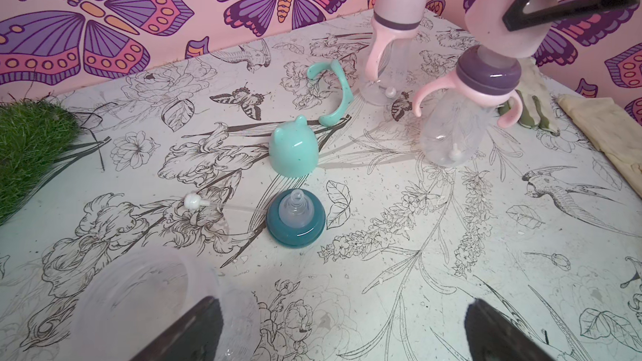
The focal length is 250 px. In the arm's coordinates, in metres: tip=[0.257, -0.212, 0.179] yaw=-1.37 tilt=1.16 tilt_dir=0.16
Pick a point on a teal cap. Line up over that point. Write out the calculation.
Teal cap: pixel (294, 149)
Spot straight below the gripper: (326, 358)
Offset right in the picture ≈ -0.050 m
Offset up in the picture ≈ 0.194 m
Picture right, in the arm's axes = (cos(yaw), sin(yaw)) = (cos(-1.37), sin(-1.37)) = (0.199, -0.980)
Picture up, in the arm's axes = (-sin(yaw), cos(yaw)) = (0.980, 0.199)
Move = offset right · picture right + offset up · picture up = -0.050 · (0.199, -0.980) + 0.194 · (0.980, 0.199) = (0.180, 0.088) m
Target = tip + move = (0.257, -0.212) + (0.180, 0.088) = (0.437, -0.124) m
Distance to move = √(0.180² + 0.088²) = 0.200 m
Lined up already (within 0.02 m)? 0.200 ≥ 0.02, so no
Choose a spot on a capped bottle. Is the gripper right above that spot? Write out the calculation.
Capped bottle: pixel (397, 30)
Spot straight below the gripper: (326, 358)
Offset right in the picture ≈ 0.075 m
Offset up in the picture ≈ 0.327 m
Picture right, in the arm's axes = (cos(yaw), sin(yaw)) = (cos(-1.37), sin(-1.37)) = (0.199, -0.980)
Picture up, in the arm's axes = (-sin(yaw), cos(yaw)) = (0.980, 0.199)
Move = offset right · picture right + offset up · picture up = 0.075 · (0.199, -0.980) + 0.327 · (0.980, 0.199) = (0.335, -0.008) m
Target = tip + move = (0.257, -0.212) + (0.335, -0.008) = (0.592, -0.220) m
Distance to move = √(0.335² + (-0.008)²) = 0.335 m
Lined up (within 0.02 m)? 0.335 ≥ 0.02, so no
